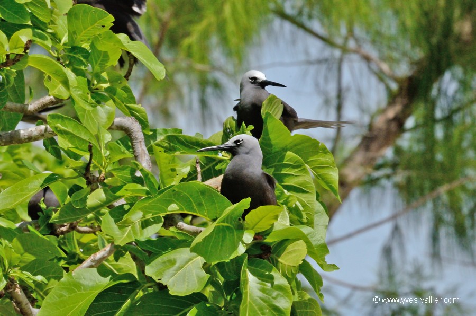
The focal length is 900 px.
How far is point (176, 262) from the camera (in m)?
1.26
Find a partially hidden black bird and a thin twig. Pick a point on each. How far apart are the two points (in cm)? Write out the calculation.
Partially hidden black bird: at (256, 101), depth ≈ 153.0 cm
Thin twig: at (97, 257), depth ≈ 140.1 cm
Offset across the image ≈ 35.4 cm
Depth offset = 153.0 − 140.1 = 12.9 cm
Straight-line distance = √(offset across the image² + depth offset²) = √(35.4² + 12.9²) = 37.7 cm
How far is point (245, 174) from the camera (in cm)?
134.7
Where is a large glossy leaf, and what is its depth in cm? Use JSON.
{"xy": [185, 201], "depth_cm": 127.3}
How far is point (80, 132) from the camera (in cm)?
135.9
